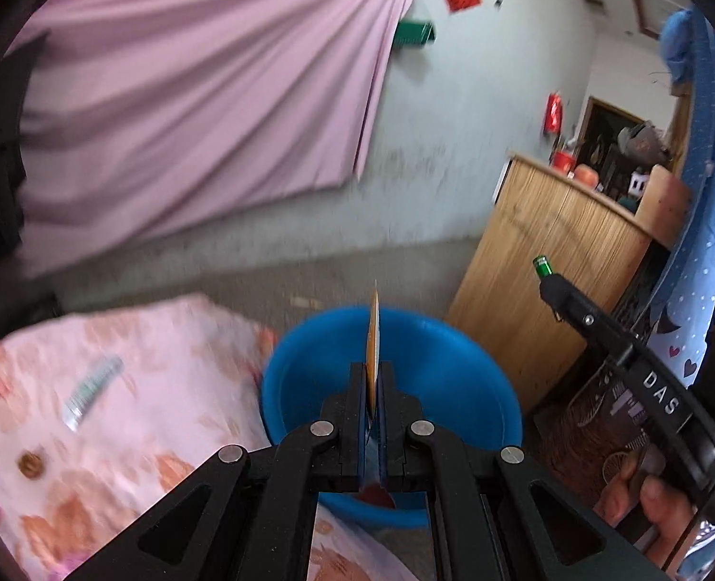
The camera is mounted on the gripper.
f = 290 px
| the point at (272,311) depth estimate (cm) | 101.6 |
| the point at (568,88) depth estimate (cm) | 182.2 |
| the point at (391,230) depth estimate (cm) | 158.6 |
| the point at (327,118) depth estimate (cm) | 91.6 |
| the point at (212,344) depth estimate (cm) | 24.6 |
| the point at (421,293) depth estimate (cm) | 134.0 |
